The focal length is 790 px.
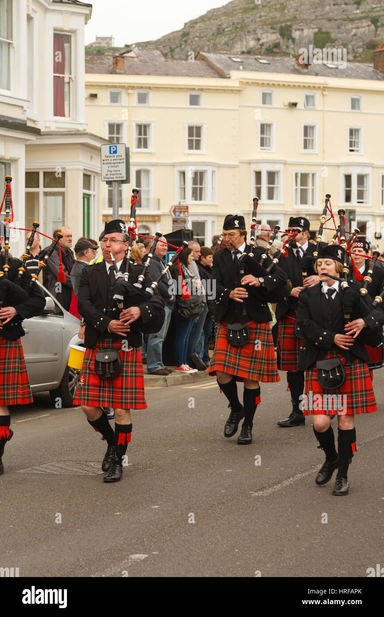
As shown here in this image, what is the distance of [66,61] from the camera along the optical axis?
19.8m

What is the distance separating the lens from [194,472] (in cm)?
637

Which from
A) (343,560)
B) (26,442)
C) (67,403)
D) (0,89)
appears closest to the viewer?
(343,560)

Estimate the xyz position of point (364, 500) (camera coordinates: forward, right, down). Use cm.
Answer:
(562, 123, 137)

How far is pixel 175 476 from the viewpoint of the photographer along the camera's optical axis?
6.24 metres

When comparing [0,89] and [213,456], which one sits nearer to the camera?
[213,456]

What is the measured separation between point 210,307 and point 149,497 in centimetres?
743

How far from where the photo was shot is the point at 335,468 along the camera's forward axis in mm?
6008

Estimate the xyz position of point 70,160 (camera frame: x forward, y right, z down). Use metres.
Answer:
(18.80, -2.90, -3.51)

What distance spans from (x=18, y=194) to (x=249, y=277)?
1044cm

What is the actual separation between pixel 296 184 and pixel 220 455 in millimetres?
42976

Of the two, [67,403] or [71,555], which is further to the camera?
[67,403]

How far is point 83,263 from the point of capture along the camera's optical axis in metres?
9.66

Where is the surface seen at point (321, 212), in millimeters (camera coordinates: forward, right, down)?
(48938, 8017, -5954)

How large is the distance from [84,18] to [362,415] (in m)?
14.8

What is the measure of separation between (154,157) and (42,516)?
41970 millimetres

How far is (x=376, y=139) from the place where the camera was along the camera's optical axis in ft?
167

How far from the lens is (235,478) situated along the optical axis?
616 centimetres

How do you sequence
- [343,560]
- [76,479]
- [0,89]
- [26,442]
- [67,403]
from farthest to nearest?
1. [0,89]
2. [67,403]
3. [26,442]
4. [76,479]
5. [343,560]

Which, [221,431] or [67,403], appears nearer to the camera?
[221,431]

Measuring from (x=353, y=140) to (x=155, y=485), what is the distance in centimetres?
4699

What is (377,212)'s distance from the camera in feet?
166

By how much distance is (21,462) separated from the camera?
6750 millimetres
